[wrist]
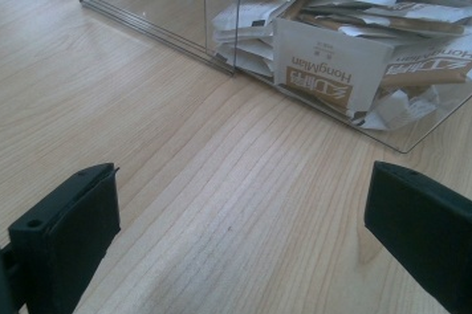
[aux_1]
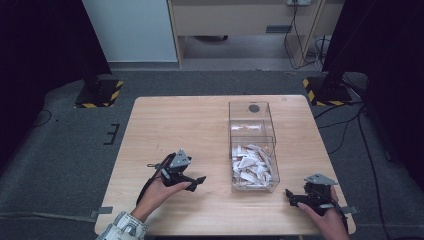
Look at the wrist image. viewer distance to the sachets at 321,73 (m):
0.177
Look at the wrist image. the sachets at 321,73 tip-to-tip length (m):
0.065
